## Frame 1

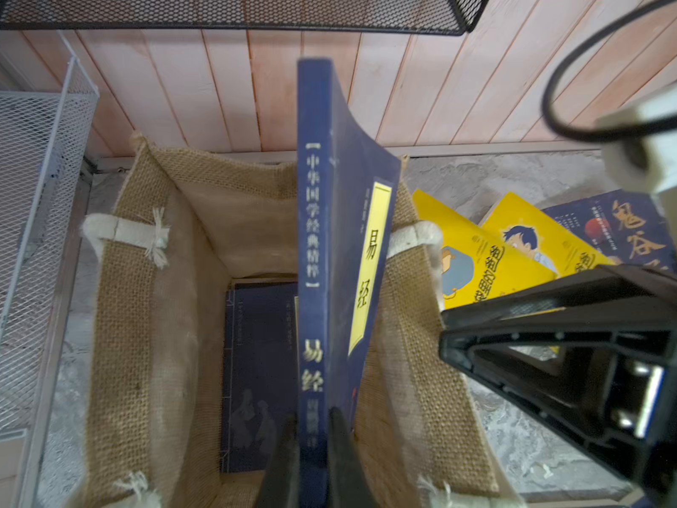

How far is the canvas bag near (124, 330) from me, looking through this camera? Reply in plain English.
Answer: 15.1 centimetres, roughly.
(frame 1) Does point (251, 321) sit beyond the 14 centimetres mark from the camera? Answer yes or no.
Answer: Yes.
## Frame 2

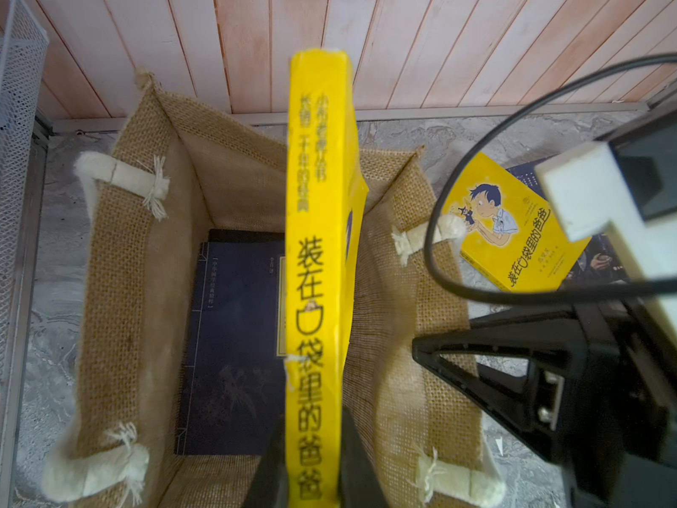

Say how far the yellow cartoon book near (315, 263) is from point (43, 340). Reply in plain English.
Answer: Somewhere around 42.7 centimetres.
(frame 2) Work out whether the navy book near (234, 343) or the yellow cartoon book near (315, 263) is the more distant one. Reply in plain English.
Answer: Probably the navy book.
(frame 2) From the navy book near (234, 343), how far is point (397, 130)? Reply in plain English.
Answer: That's roughly 41.5 centimetres.
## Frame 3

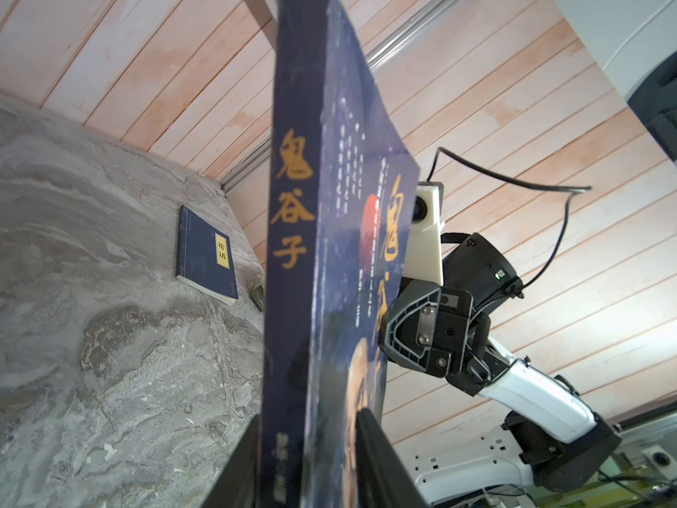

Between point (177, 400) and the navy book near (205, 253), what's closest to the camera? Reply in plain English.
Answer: It's point (177, 400).
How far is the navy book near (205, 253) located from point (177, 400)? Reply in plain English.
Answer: Around 26.9 centimetres, point to point.
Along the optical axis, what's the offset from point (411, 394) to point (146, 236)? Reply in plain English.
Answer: I'd say -36.4 centimetres.
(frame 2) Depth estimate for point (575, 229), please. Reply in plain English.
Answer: Roughly 10.9 centimetres from the viewpoint.
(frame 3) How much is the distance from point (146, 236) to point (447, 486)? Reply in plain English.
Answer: roughly 60.8 centimetres
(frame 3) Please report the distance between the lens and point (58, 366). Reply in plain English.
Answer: The depth is 25.2 centimetres.
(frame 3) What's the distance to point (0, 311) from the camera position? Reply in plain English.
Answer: Somewhere near 23.3 centimetres.
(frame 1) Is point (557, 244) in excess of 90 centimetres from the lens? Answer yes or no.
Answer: No.
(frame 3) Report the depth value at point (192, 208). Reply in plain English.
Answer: It's about 60.1 centimetres away.
